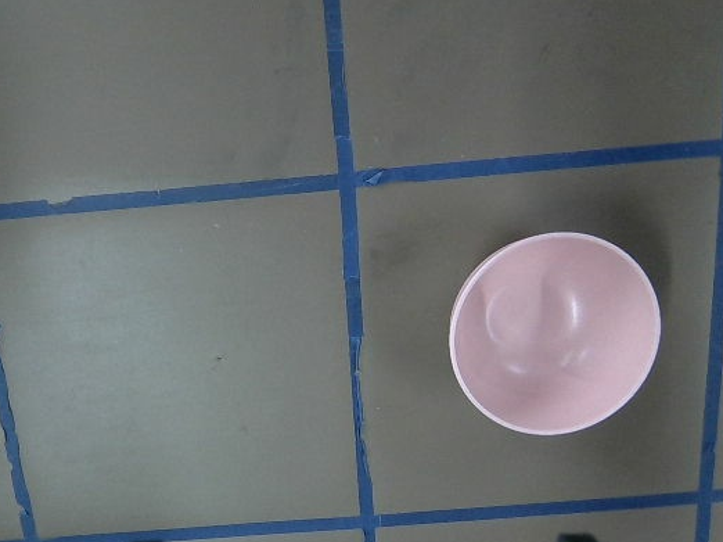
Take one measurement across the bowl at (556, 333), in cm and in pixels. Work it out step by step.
Physical span ≈ 11.7 cm
Edge pixels: (554, 233), (554, 434)
Span in the image = 434 - 233 = 201 px
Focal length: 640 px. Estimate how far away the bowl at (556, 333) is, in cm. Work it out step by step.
Depth = focal length * physical span / span in the image = 640 * 11.7 / 201 = 37.3 cm
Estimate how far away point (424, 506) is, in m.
0.450
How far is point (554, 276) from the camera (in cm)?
40.3
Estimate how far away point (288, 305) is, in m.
0.416
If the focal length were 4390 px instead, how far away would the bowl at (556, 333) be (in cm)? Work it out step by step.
Depth = focal length * physical span / span in the image = 4390 * 11.7 / 201 = 255.5 cm
